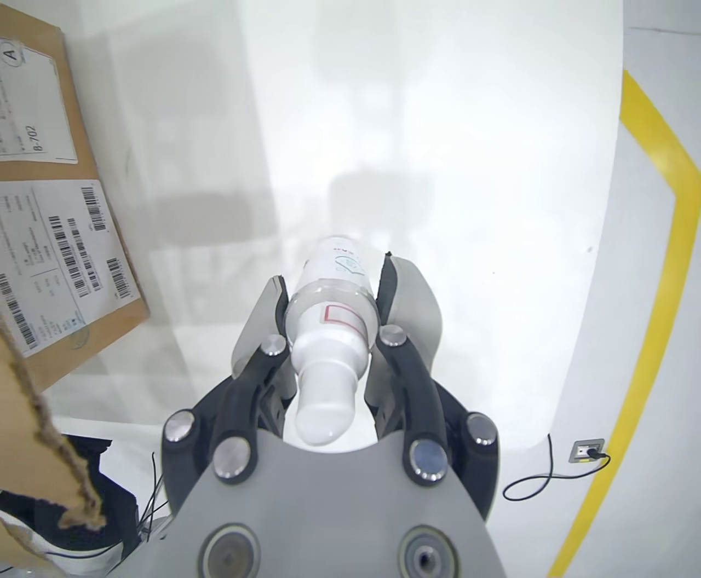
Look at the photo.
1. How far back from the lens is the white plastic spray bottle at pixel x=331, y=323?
8.5 cm
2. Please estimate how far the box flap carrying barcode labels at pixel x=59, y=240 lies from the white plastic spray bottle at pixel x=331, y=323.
20.4 cm
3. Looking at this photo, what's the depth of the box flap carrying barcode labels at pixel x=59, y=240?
16.2 cm
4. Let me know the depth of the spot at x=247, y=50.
16.0 cm
